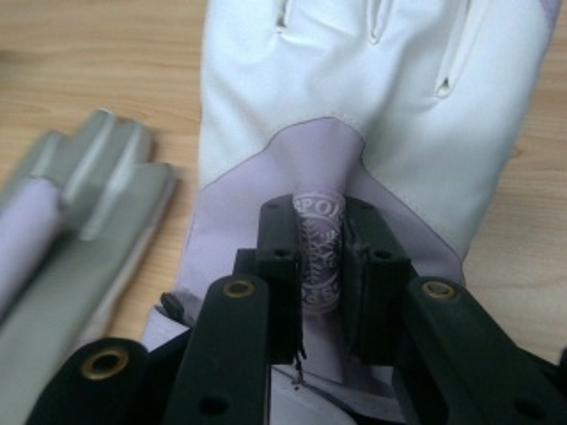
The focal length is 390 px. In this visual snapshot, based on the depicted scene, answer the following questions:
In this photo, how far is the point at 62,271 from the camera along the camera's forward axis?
0.190 meters

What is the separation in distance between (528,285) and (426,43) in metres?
0.120

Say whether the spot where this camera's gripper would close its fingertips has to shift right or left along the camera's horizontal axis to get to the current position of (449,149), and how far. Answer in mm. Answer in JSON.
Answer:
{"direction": "right", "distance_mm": 36}

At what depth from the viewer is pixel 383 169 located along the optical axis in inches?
4.00

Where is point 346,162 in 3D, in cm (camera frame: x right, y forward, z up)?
(1.5, 9.4, 1.2)

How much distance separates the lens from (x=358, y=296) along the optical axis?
74 mm

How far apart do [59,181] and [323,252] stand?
0.200 m

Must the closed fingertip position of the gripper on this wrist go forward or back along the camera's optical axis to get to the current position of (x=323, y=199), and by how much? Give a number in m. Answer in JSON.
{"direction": "back", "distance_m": 0.022}

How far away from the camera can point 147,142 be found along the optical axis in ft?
0.785

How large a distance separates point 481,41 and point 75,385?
11.4 cm

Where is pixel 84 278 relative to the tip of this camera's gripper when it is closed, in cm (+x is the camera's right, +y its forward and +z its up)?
(-10.5, 7.5, -2.6)

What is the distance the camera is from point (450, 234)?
10.4cm

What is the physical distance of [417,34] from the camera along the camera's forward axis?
98 mm

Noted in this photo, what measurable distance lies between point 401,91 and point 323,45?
23mm

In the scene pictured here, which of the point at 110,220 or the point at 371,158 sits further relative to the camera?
the point at 110,220

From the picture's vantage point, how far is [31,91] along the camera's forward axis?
1.038 feet

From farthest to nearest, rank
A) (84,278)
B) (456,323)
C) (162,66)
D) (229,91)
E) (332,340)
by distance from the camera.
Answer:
(162,66)
(84,278)
(229,91)
(332,340)
(456,323)

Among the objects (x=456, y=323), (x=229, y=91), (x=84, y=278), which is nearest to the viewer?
(x=456, y=323)

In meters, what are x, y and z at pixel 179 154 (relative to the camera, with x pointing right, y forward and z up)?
(-0.066, 0.244, 0.037)

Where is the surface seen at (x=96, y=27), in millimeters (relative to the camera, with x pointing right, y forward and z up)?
(-167, 339, 165)

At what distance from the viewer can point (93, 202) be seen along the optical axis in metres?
0.213

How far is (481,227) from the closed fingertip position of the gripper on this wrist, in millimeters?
108

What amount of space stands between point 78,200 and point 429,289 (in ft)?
0.672

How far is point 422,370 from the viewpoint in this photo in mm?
67

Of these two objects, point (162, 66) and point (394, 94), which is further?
point (162, 66)

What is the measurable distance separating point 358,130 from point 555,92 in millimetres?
171

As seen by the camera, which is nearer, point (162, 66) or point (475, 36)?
point (475, 36)
